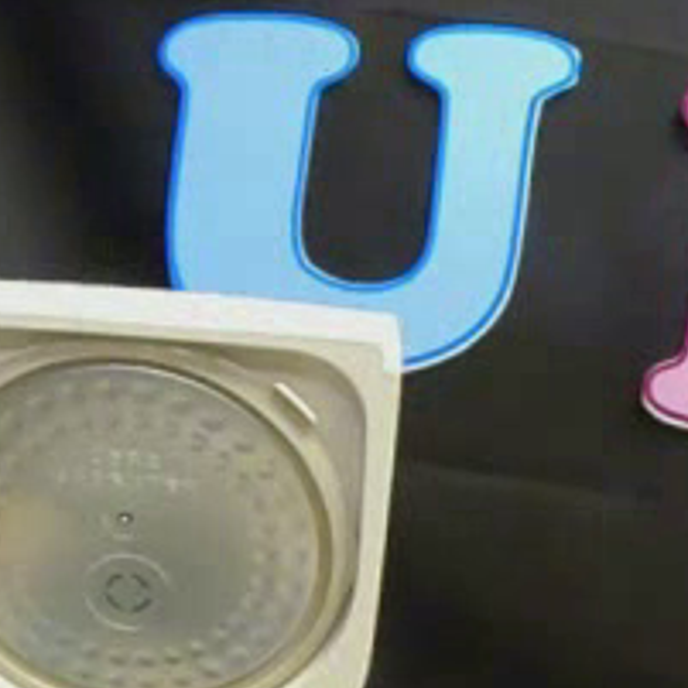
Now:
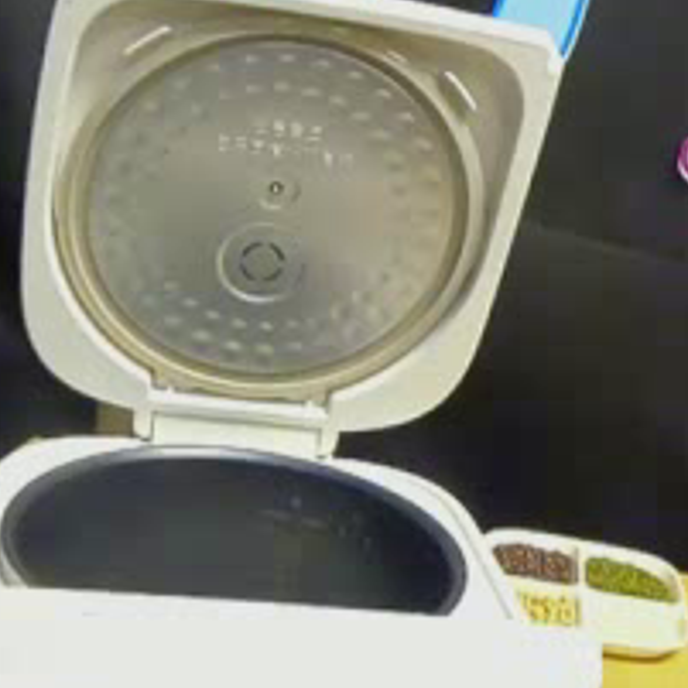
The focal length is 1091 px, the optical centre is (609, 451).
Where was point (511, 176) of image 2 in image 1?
[369, 482]
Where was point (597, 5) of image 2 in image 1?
[533, 232]
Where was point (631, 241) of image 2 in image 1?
[607, 486]
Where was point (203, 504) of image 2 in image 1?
out of view
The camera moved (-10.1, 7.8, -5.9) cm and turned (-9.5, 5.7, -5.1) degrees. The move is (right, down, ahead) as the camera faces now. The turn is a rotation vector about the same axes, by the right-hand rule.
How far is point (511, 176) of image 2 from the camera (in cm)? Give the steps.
In image 1: (369, 482)
Lens distortion: too large to triangulate
Depth by eye ≈ 50.9 cm
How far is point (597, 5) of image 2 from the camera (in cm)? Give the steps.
In image 1: (533, 232)
Lens distortion: too large to triangulate
Depth by eye ≈ 78.9 cm
